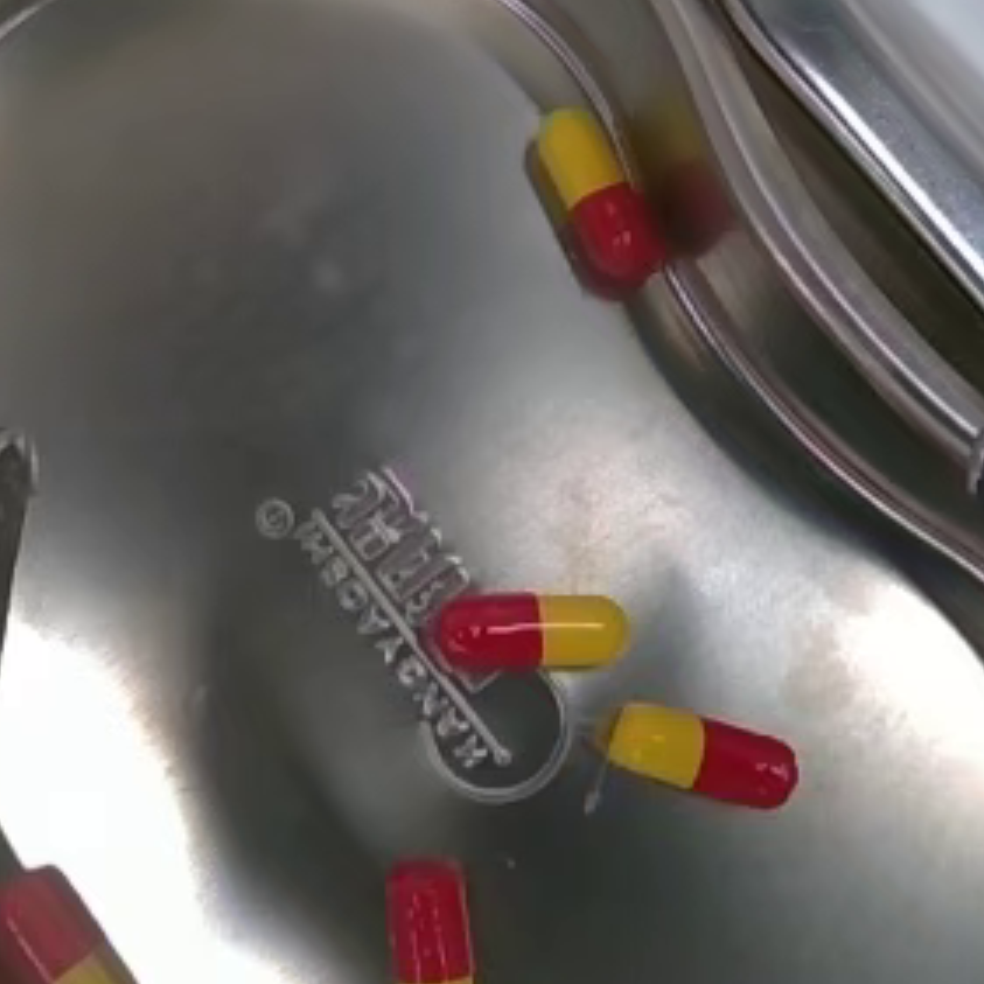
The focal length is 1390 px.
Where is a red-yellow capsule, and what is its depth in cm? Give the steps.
Pixel: (481, 632)
Endpoints: (435, 632), (628, 632)
Apparent span = 628 - 435 = 193 px
Physical span ≈ 2.0 cm
Depth = focal length · physical span / apparent span = 1390 · 2.0 / 193 = 14.4 cm
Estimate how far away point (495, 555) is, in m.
0.147
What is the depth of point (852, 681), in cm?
14.2
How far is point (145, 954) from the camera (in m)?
0.135
